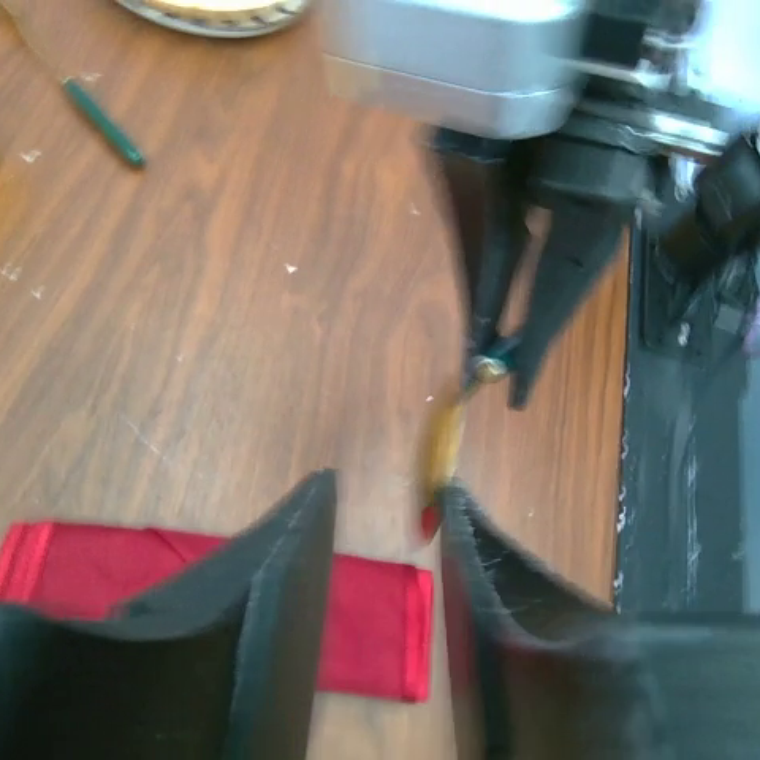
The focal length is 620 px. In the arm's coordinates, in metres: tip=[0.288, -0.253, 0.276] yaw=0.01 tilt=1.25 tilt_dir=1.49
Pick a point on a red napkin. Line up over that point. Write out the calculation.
Red napkin: at (62, 569)
Spot straight below the gripper: (291, 584)
Gap right in the image ≈ -0.125 m
Gap up in the image ≈ 0.002 m
Image right, in the arm's axes = (cos(yaw), sin(yaw)) = (cos(0.01), sin(0.01)) = (1.000, 0.010)
Image up, in the arm's axes = (-sin(yaw), cos(yaw)) = (-0.010, 1.000)
Move = gap right × image right + gap up × image up = -0.125 × (1.000, 0.010) + 0.002 × (-0.010, 1.000) = (-0.125, 0.001) m
Target = tip + move = (0.288, -0.253) + (-0.125, 0.001) = (0.163, -0.252) m
Length of the move = √((-0.125)² + 0.001²) = 0.125 m
Already lined up (within 0.02 m)? 0.125 ≥ 0.02, so no
